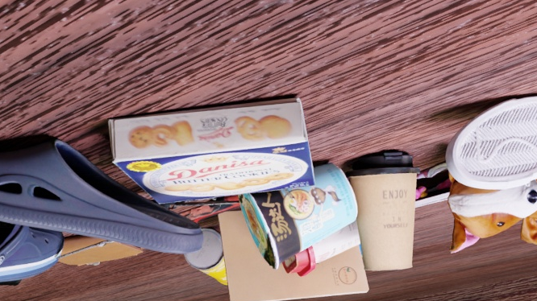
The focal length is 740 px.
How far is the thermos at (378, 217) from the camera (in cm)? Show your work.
Edges: (379, 151), (402, 269)
Physical size across the view ≈ 15.1 cm
Size in pixels = sqrt((402 - 379)^2 + (269 - 151)^2) = 120 px
Distance from the camera = focal length * physical size / size in pixels = 740 * 15.1 / 120 = 93.1 cm
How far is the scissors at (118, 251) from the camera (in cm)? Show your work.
Edges: (59, 258), (236, 206)
Physical size across the view ≈ 23.4 cm
Size in pixels = sqrt((236 - 59)^2 + (258 - 206)^2) = 184 px
Distance from the camera = focal length * physical size / size in pixels = 740 * 23.4 / 184 = 94.1 cm
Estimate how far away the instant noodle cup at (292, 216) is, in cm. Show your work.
Edges: (251, 234), (353, 191)
Physical size across the view ≈ 13.4 cm
Size in pixels = sqrt((353 - 251)^2 + (234 - 191)^2) = 111 px
Distance from the camera = focal length * physical size / size in pixels = 740 * 13.4 / 111 = 89.3 cm
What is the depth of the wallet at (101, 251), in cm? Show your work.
Edges: (61, 251), (143, 251)
Physical size across the view ≈ 13.0 cm
Size in pixels = 143 - 61 = 82 px
Distance from the camera = focal length * physical size / size in pixels = 740 * 13.0 / 82 = 117.3 cm
